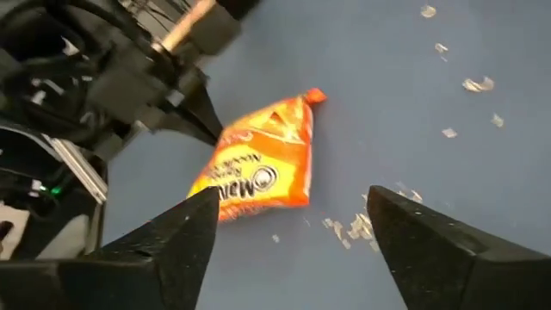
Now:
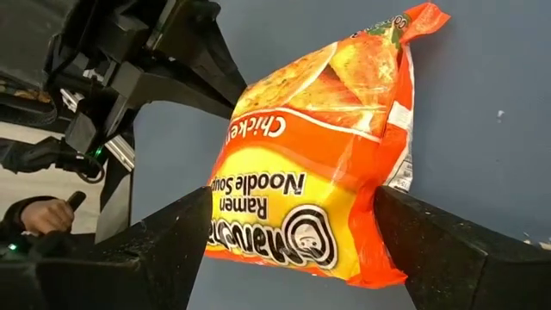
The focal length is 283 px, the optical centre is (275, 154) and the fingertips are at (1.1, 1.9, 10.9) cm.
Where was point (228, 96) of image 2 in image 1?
[212, 130]
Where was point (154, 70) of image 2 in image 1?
[171, 112]
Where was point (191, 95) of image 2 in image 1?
[191, 128]
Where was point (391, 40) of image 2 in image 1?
[300, 101]
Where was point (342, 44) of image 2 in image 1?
[279, 102]
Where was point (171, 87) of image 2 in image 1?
[180, 123]
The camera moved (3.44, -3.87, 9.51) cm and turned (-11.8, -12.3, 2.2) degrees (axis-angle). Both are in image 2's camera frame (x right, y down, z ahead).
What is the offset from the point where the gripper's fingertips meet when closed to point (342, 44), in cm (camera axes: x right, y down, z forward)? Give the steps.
Match in image 1: (279, 102)
Lens distortion: small
With the camera's turn undone = (279, 102) rotated by (11.8, 12.3, -2.2) degrees = (340, 35)
Parallax in y = 35 - 44 = -9 px, too small to triangulate
Estimated depth ≈ 11.4 cm
Right of the camera = (x - centre x) * depth / focal length = (342 - 275) * 11.4 / 283 = 2.7 cm
Down from the camera = (y - centre y) * depth / focal length = (44 - 154) * 11.4 / 283 = -4.4 cm
From the fingertips = (right, down, depth) - fingertips = (2.7, -4.4, 11.4) - (1.1, 1.9, 10.9) = (1.6, -6.3, 0.5) cm
Between the fingers? no
